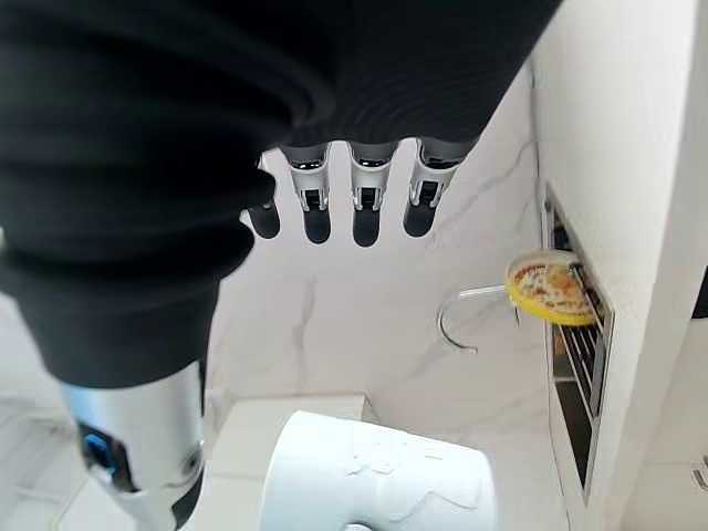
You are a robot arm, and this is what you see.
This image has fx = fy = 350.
Q: Pixel [624, 491] or pixel [419, 264]: which one is farther away from the camera?
A: Pixel [419, 264]
Q: Pixel [501, 139] is how far from pixel [669, 420] in mm?
A: 592 millimetres
Q: distance camera pixel [200, 467]
Report lengths in mm.
A: 102 millimetres
Q: What's the distance from my viewpoint to pixel [669, 420] in mm?
A: 507 millimetres
